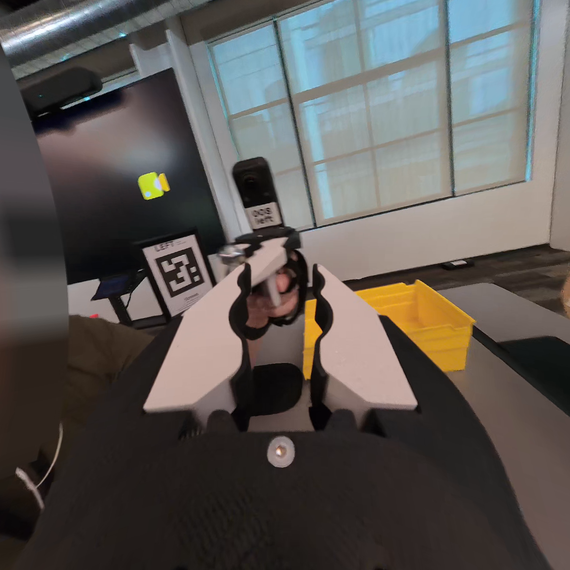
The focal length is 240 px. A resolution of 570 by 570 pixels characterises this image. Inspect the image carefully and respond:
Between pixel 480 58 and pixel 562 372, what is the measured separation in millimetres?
3307

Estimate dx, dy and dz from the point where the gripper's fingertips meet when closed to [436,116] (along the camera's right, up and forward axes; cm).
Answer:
(155.6, 172.2, 230.5)

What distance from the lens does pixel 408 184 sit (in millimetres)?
2681

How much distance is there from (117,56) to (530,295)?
4.371 m

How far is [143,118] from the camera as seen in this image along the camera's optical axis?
51.21 inches

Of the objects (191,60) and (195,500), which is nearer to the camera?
(195,500)

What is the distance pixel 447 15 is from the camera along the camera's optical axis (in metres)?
2.201

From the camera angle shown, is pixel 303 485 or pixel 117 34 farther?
pixel 117 34

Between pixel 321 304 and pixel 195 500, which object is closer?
pixel 195 500

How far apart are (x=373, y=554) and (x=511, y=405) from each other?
1.503 feet

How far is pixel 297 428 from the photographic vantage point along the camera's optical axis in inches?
15.57

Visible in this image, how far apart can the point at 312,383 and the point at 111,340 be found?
1.466 feet

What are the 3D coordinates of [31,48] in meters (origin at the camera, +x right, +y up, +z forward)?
(-2.024, 1.885, 1.906)

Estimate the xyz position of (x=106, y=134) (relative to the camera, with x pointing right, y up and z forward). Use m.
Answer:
(-1.005, 0.849, 1.345)

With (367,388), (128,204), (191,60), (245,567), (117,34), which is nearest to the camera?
(245,567)

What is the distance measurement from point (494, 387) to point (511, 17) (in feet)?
11.732

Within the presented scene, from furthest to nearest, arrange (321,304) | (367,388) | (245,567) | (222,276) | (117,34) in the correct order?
(117,34)
(222,276)
(321,304)
(367,388)
(245,567)

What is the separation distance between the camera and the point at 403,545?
0.127 feet

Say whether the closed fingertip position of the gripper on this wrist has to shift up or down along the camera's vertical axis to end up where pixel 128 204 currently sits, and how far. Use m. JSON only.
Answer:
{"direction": "up", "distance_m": 0.482}

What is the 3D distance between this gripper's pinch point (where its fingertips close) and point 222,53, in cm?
334.6

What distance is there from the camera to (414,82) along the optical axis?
7.824 feet

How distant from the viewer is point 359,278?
2.984m

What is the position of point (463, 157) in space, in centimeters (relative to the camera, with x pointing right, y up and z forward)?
(189.7, 135.7, 254.5)

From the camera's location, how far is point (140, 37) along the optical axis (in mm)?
2172

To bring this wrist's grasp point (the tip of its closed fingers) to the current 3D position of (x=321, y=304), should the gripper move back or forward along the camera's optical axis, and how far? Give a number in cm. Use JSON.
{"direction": "back", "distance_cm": 5.2}

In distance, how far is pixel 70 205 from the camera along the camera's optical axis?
151.5 cm

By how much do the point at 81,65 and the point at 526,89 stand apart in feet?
14.558
